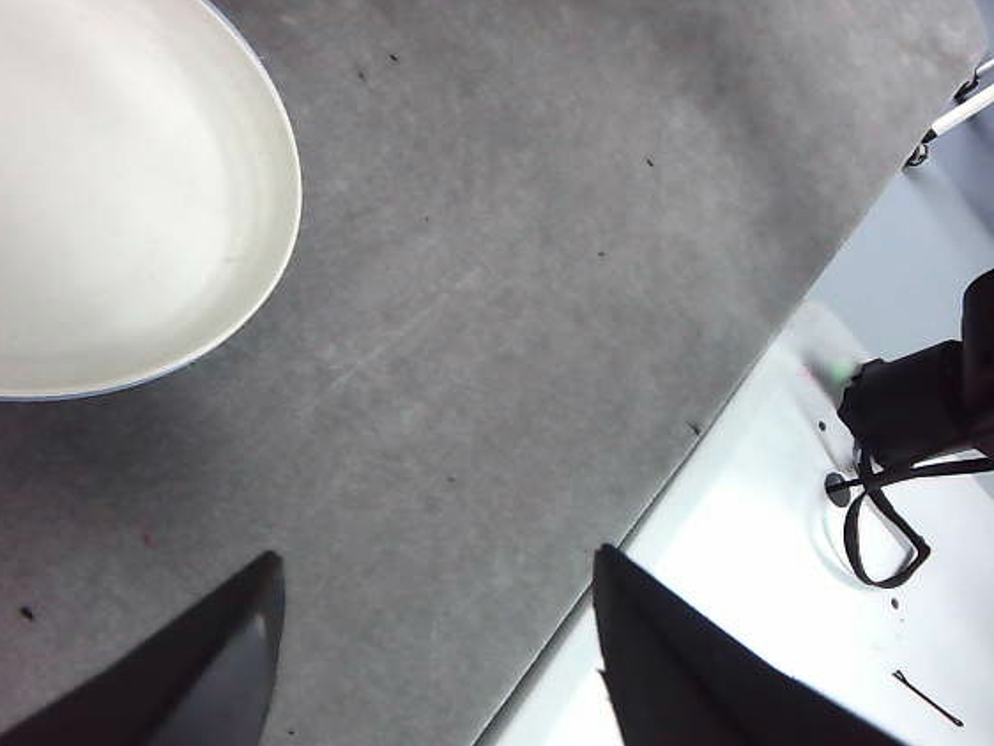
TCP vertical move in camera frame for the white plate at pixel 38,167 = up
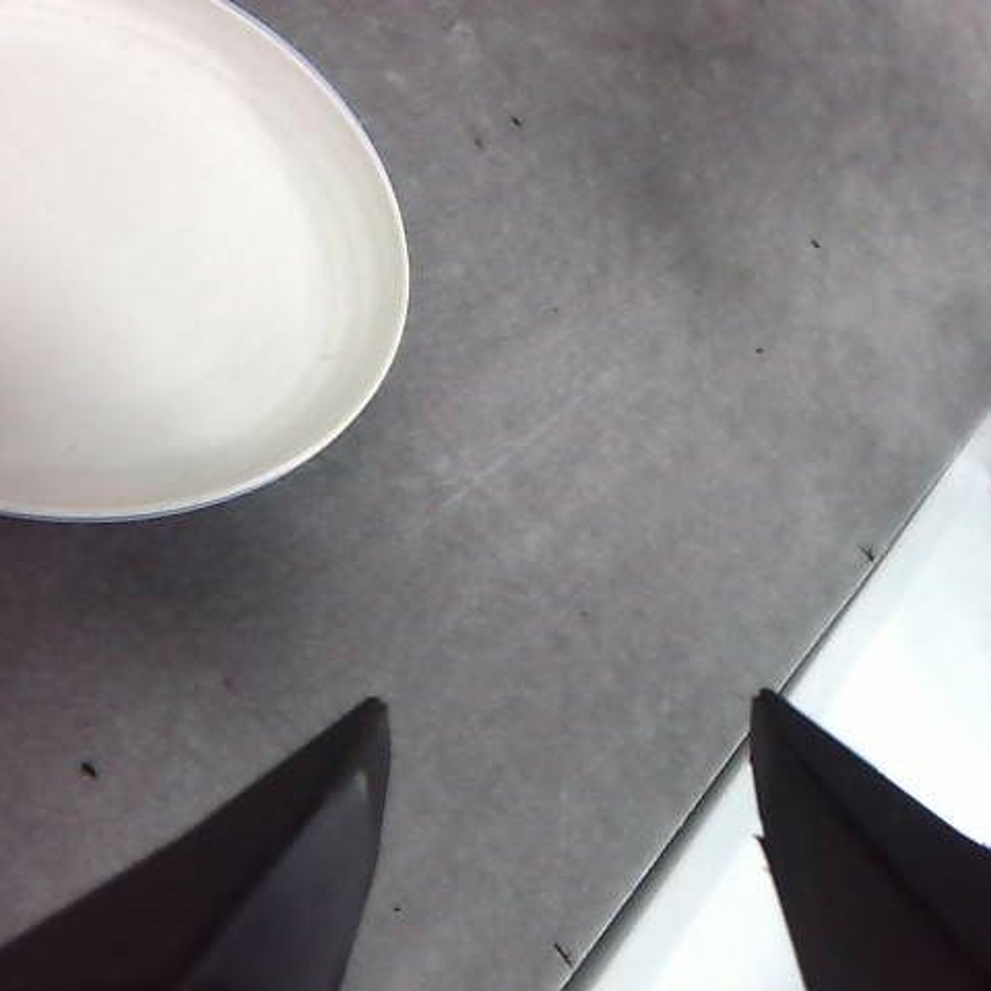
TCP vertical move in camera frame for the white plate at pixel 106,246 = up
